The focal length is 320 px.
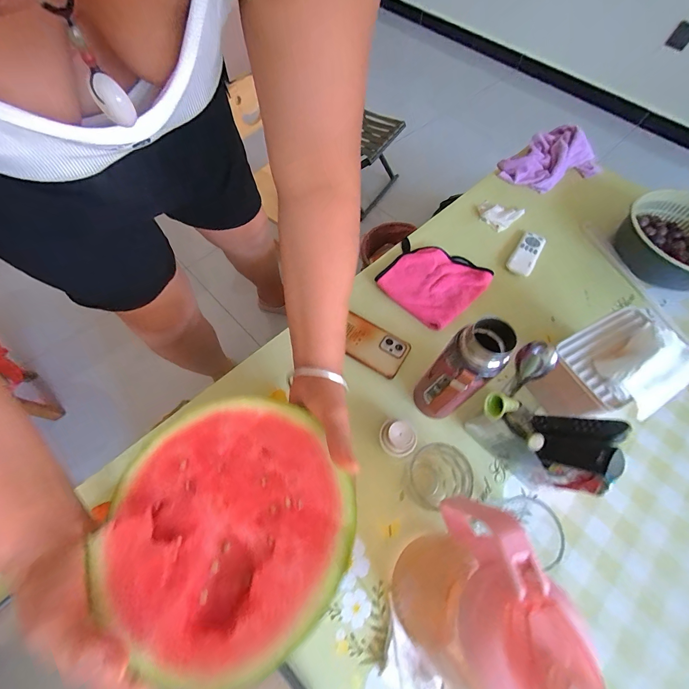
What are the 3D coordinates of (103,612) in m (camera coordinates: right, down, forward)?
(-0.167, 0.186, 0.223)

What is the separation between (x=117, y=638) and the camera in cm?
20.4

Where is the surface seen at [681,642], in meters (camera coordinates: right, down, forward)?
(0.425, 0.376, 0.405)

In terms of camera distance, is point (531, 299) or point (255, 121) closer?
point (531, 299)

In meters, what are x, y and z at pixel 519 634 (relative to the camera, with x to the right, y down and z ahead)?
(0.114, 0.189, 0.209)

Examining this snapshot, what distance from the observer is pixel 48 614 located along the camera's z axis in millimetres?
205

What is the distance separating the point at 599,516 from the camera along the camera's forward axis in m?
0.458

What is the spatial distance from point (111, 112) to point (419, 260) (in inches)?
21.14

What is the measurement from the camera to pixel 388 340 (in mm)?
555

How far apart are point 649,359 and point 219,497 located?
57.6 cm

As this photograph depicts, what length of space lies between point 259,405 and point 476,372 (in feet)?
0.765

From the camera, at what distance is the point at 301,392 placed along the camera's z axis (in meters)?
0.323

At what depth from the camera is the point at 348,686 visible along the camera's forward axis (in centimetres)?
36.5

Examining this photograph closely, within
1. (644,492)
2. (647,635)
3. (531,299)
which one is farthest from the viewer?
(531,299)

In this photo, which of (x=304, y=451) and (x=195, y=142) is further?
(x=195, y=142)

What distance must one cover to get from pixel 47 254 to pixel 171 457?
345 millimetres

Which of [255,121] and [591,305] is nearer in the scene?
[591,305]

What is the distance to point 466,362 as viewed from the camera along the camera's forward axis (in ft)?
1.162

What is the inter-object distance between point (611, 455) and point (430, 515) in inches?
8.60

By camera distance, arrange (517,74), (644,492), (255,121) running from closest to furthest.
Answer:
(644,492), (255,121), (517,74)

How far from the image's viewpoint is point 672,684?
383mm

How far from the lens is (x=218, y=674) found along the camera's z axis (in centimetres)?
20.5

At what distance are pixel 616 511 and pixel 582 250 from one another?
52.4 cm
